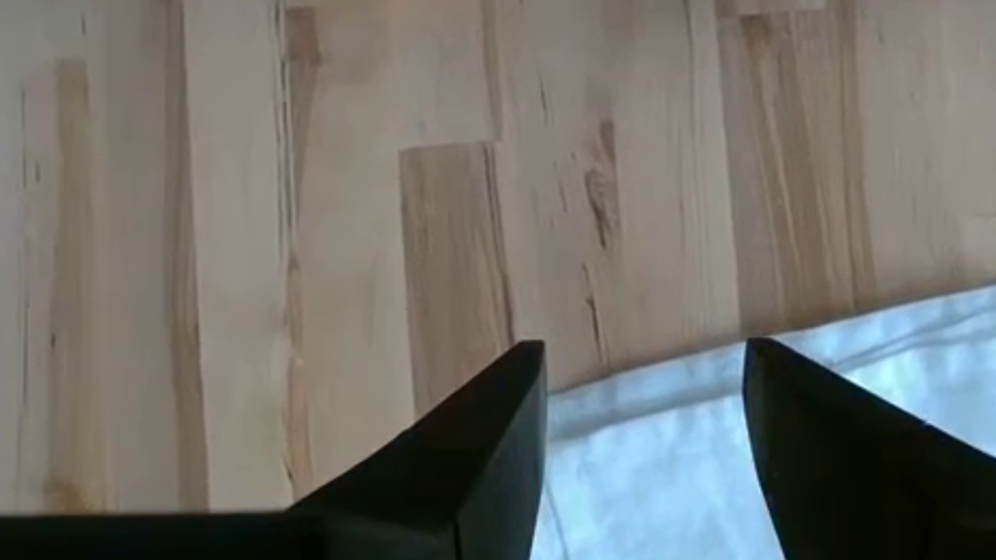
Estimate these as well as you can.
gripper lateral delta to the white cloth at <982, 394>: right: 133 millimetres
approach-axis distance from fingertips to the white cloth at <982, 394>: 123 millimetres
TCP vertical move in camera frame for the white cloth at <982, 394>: down
